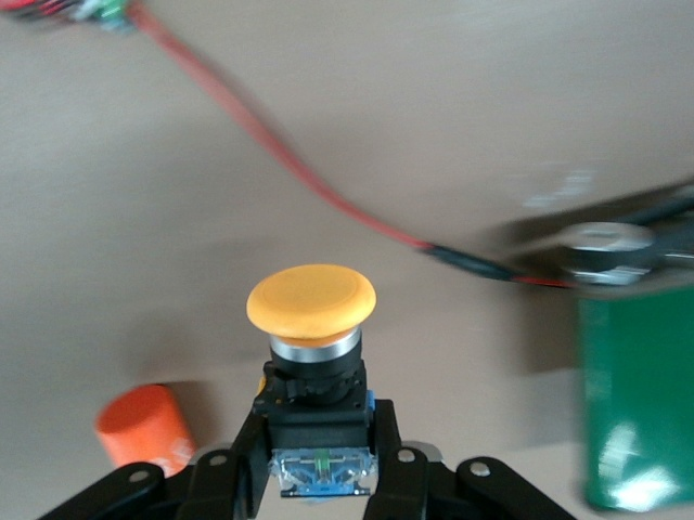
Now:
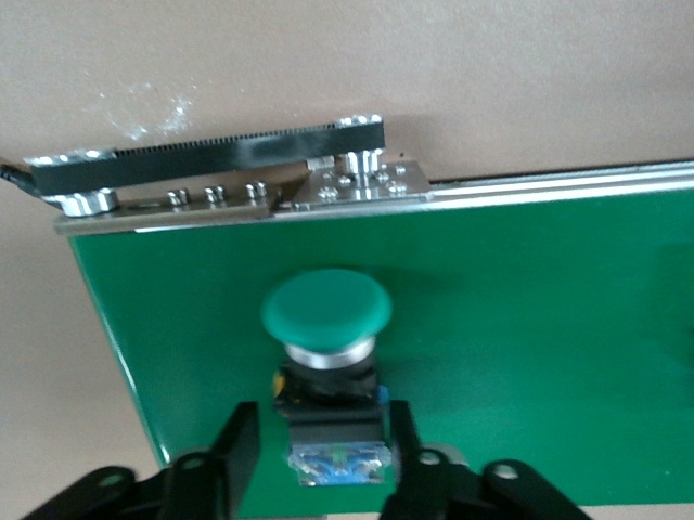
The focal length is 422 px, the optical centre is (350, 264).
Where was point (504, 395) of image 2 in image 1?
out of view
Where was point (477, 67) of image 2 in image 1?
out of view
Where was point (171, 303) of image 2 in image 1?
[672, 341]
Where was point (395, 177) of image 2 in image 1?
out of view
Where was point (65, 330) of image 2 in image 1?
[432, 371]
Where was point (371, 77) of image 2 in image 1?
out of view
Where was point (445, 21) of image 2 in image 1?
out of view
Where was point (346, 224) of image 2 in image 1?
out of view
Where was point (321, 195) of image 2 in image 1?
out of view
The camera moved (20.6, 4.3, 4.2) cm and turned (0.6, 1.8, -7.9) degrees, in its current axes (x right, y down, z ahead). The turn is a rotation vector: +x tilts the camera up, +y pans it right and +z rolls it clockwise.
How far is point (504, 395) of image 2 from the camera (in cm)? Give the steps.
In image 1: out of view, so can't triangulate
Depth ~ 16.6 cm
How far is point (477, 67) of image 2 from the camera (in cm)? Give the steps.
In image 1: out of view, so can't triangulate
Depth ~ 18.3 cm
